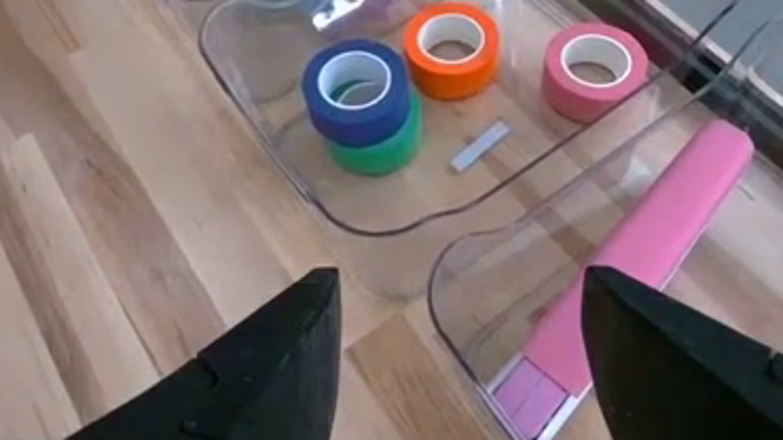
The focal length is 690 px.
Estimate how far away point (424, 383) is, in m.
0.360
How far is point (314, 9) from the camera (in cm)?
49.7
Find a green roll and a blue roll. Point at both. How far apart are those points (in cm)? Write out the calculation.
Green roll: pixel (373, 161), depth ≈ 41.4 cm
Blue roll: pixel (358, 83), depth ≈ 41.6 cm
Gap in the image plane ≈ 4.8 cm
Depth gap = 41.6 - 41.4 = 0.2 cm
Total distance = √(gap in the image plane² + depth gap²) = √(4.8² + 0.2²) = 4.8 cm
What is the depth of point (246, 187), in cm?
42.7
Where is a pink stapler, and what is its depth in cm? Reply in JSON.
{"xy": [542, 386], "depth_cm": 30.4}
